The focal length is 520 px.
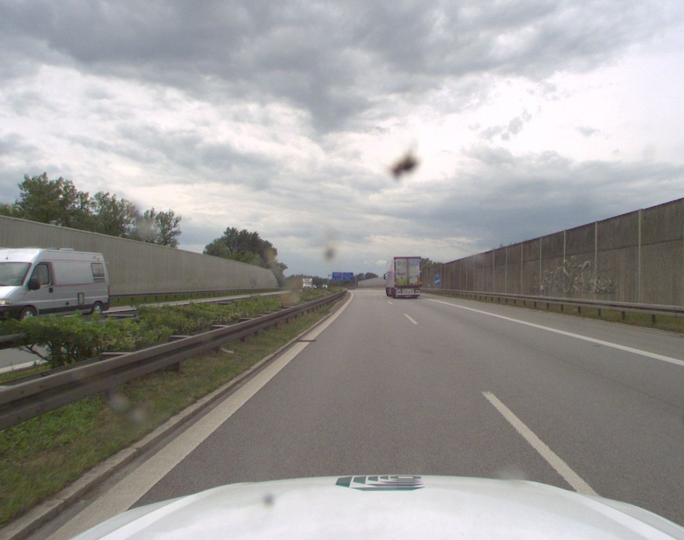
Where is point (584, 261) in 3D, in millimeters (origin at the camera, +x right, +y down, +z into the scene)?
(12162, -423, 25423)

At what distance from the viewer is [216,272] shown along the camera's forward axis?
2443 inches

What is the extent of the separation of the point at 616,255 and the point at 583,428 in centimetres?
1944

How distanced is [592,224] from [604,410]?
2118 centimetres

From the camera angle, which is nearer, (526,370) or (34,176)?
(526,370)

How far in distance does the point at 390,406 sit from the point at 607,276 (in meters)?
20.0

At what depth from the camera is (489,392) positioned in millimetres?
6984

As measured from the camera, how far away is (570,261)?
2719 cm

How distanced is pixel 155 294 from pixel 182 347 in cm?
3313

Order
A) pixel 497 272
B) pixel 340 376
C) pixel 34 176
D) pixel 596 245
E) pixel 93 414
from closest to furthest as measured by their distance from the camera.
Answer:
1. pixel 93 414
2. pixel 340 376
3. pixel 596 245
4. pixel 497 272
5. pixel 34 176

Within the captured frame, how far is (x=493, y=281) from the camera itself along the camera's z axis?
44196mm

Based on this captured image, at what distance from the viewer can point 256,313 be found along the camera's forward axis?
12.3m

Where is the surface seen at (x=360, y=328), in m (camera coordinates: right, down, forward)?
(0.70, 1.99, 18.04)

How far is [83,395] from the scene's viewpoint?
196 inches

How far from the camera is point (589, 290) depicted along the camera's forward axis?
24753mm

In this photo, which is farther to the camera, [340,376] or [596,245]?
[596,245]

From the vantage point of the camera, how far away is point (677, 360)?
30.1 feet

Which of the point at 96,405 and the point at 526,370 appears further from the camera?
the point at 526,370

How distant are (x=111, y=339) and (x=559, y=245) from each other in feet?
88.4

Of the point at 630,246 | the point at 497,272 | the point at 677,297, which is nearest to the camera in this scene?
the point at 677,297

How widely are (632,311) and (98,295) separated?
59.5 ft

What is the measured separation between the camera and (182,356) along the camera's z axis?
740 centimetres

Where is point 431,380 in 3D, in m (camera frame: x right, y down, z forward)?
(1.42, 1.70, 8.03)
